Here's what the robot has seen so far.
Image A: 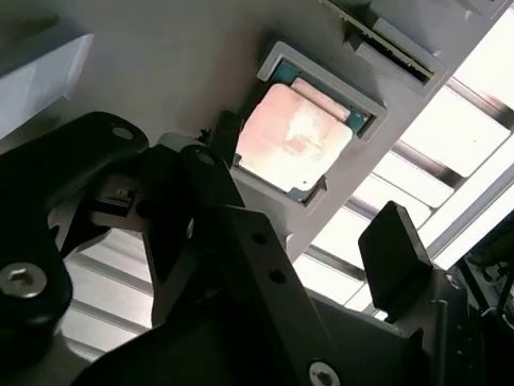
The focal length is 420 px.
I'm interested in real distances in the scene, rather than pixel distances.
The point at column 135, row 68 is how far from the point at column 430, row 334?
16 centimeters.
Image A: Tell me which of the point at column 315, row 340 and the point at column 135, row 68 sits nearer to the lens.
The point at column 315, row 340.
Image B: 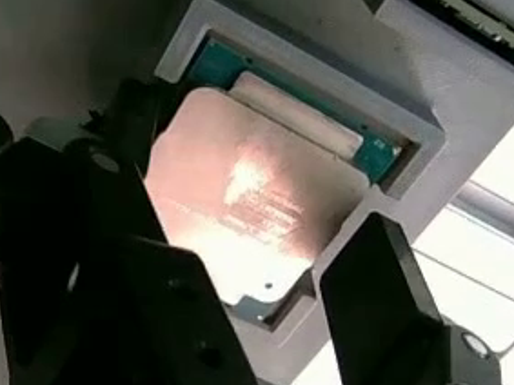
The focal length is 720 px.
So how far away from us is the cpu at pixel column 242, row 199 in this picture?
15 centimeters.
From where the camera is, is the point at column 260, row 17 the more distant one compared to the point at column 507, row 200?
No.
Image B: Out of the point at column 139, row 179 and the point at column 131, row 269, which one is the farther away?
The point at column 139, row 179.
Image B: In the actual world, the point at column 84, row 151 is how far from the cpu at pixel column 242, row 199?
4 centimeters.
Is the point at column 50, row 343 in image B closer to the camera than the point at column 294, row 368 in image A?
No.
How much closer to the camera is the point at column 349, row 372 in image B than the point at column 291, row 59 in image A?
4 centimeters.
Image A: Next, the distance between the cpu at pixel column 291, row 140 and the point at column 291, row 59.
3 centimeters.
